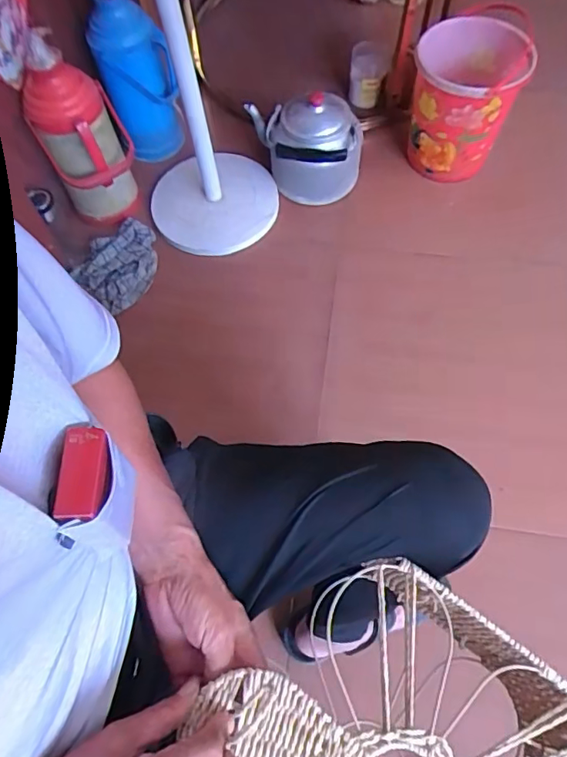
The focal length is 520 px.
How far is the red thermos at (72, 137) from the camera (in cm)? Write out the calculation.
Edge pixels: (28, 35), (130, 215)
Actual span across the line of sight ≈ 41.7 cm
Apparent span = √((130 - 28)² + (215 - 35)²) = 207 px
Distance = focal length · actual span / apparent span = 520 · 41.7 / 207 = 104.8 cm
